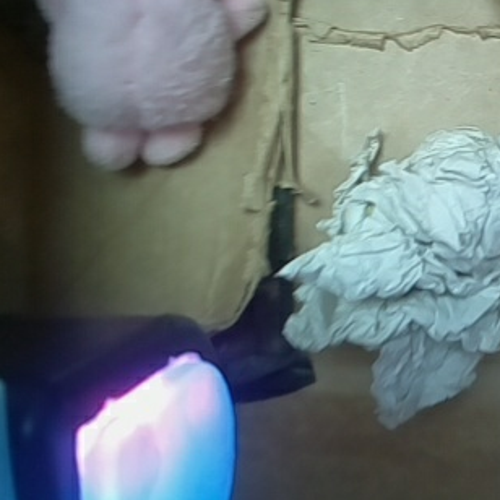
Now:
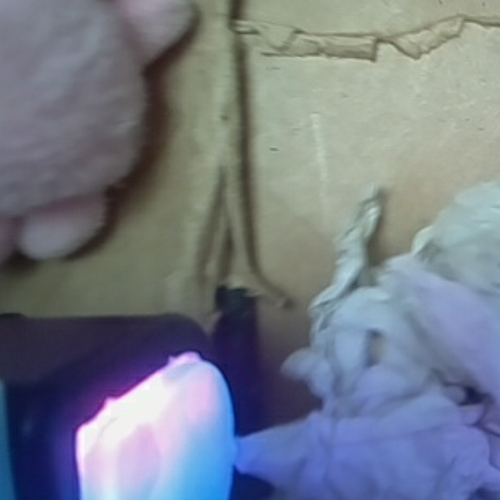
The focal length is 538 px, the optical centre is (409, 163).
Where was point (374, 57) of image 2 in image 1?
[382, 48]
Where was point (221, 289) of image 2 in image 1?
[276, 188]
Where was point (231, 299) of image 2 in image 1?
[281, 195]
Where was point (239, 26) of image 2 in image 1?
[296, 22]
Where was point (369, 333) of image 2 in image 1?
[365, 204]
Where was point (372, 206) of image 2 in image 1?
[375, 142]
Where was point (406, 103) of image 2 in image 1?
[401, 79]
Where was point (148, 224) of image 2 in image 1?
[228, 146]
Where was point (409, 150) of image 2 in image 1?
[401, 109]
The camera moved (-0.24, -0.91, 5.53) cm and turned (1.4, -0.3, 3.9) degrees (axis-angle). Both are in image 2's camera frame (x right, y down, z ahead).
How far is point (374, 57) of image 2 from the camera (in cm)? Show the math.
Same point in image 1: (382, 48)
Lens distortion: small
With the camera's turn undone = (382, 48) rotated by (-1.4, 0.3, -3.9) degrees = (378, 64)
Shift in y = 64 - 57 = 7 px, too small to triangulate
Depth by eye ≈ 10.1 cm
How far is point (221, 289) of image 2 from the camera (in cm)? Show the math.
Same point in image 1: (276, 188)
Lens distortion: small
With the camera's turn undone = (276, 188) rotated by (-1.4, 0.3, -3.9) degrees = (281, 210)
Shift in y = 210 - 289 = -79 px
Pixels from centre = 210 - 163 = 47 px
Depth = (focal length * move down - pixels from centre * move ahead) / shift = (538 * (-0.91) - 47 * 5.53) / (-79) = (-489.58 - 259.91) / (-79) = -749.49 / (-79) = 9.5 cm
